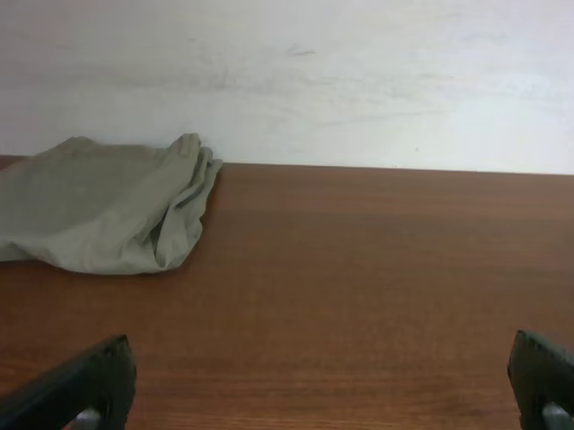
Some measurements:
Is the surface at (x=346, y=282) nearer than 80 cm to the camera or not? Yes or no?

yes

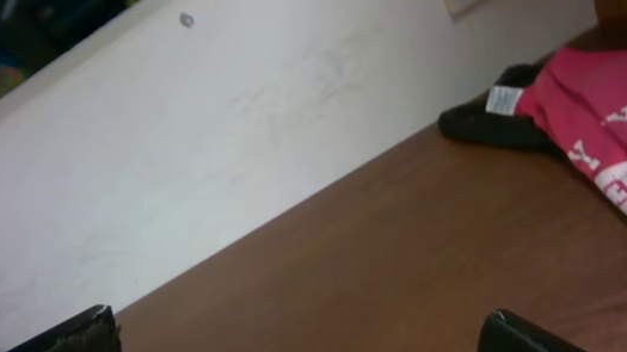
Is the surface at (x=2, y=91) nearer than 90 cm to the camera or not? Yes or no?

yes

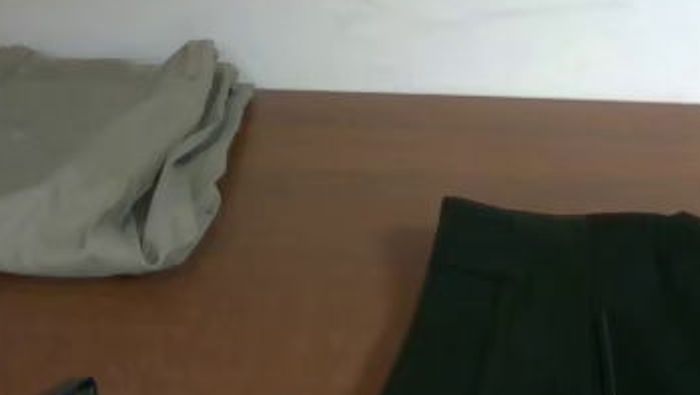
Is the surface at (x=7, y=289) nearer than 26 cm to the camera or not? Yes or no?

no

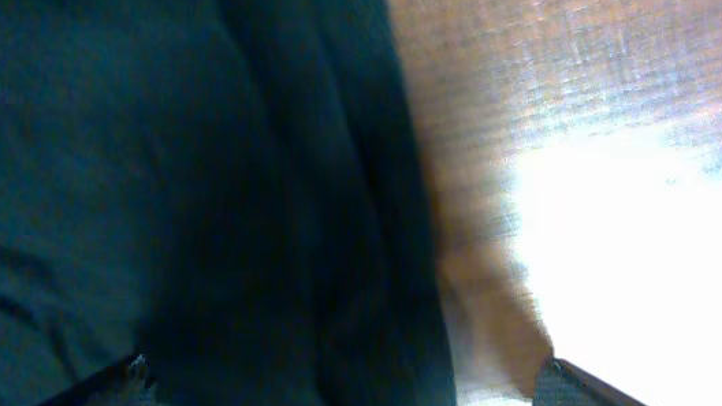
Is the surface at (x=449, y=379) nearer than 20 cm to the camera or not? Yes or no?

yes

